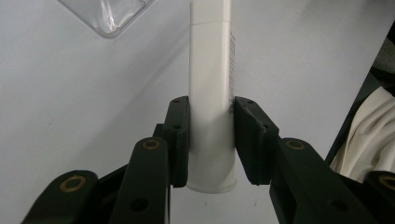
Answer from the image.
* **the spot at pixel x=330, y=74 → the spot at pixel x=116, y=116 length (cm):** 21.3
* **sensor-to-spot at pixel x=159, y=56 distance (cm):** 16.0
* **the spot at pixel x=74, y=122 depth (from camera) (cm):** 13.7
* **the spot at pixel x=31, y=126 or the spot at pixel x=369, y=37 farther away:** spot at pixel x=369, y=37
